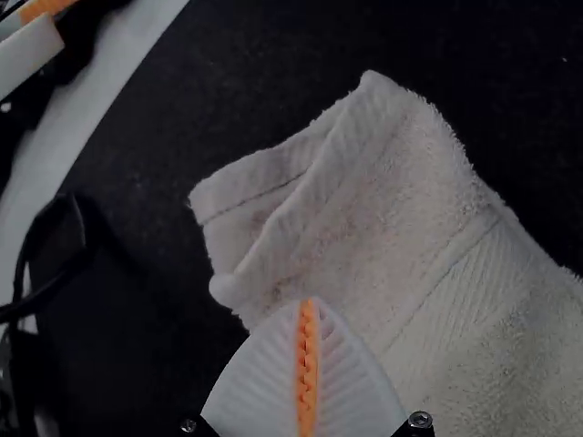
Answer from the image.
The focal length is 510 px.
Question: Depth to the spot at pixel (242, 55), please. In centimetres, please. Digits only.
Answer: 32.0

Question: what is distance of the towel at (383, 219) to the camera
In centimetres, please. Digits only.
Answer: 19.5

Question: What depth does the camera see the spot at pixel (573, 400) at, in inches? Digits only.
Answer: 5.2

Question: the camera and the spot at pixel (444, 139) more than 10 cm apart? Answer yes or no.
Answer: yes

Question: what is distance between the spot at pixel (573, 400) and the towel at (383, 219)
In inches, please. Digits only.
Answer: 4.1

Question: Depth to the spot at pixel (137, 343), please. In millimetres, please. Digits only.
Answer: 310

